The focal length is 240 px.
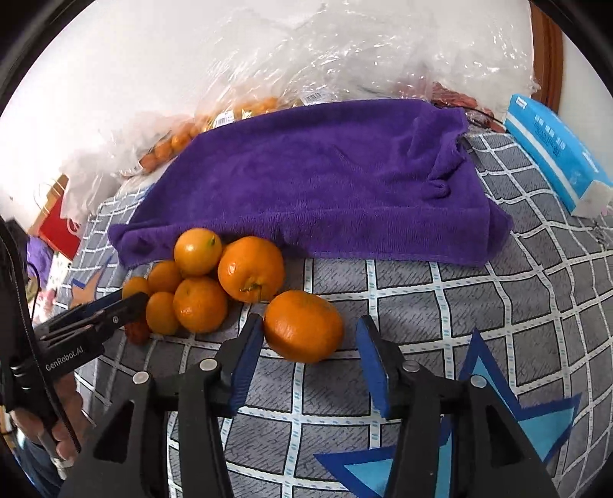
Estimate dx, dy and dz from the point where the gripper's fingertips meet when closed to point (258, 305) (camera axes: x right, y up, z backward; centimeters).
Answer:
(-3.7, 0.6, -2.6)

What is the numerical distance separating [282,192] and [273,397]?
0.556 feet

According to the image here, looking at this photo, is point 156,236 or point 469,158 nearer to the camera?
point 469,158

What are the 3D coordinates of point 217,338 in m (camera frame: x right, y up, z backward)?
(-0.064, -0.053, -0.146)

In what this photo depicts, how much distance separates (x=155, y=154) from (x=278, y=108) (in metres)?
0.266

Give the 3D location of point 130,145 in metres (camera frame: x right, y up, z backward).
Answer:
(-0.315, 0.200, -0.285)

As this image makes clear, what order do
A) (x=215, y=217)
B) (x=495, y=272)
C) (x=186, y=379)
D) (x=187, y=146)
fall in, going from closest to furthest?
(x=186, y=379), (x=495, y=272), (x=215, y=217), (x=187, y=146)

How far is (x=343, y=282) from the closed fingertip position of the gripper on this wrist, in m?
0.038

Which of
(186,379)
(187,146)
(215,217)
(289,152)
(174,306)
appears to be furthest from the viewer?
(187,146)

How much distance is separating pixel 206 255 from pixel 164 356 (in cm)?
9.1

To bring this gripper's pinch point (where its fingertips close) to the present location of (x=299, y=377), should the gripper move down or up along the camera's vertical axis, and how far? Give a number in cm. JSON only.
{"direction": "down", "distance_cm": 2.9}

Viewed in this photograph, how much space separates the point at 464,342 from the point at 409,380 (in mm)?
71

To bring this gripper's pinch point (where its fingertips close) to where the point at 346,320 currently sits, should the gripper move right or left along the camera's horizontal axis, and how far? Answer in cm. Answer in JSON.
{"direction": "right", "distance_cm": 2.0}

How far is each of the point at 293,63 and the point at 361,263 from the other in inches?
12.95

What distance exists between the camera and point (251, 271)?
0.131 meters

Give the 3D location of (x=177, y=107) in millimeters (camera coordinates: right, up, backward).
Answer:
(-297, 340, -378)

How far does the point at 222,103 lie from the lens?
12.69 inches

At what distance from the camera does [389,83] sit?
0.232 metres

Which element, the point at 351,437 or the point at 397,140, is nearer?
the point at 351,437

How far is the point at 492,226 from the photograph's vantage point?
131 millimetres

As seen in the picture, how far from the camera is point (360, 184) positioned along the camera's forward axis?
0.629 feet

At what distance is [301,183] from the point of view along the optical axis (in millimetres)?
212

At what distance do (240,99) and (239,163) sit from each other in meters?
0.158

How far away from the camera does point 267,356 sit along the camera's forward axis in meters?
0.133

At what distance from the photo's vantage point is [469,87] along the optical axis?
0.749ft

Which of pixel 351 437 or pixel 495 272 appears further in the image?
pixel 495 272

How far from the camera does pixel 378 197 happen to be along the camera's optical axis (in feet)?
0.584
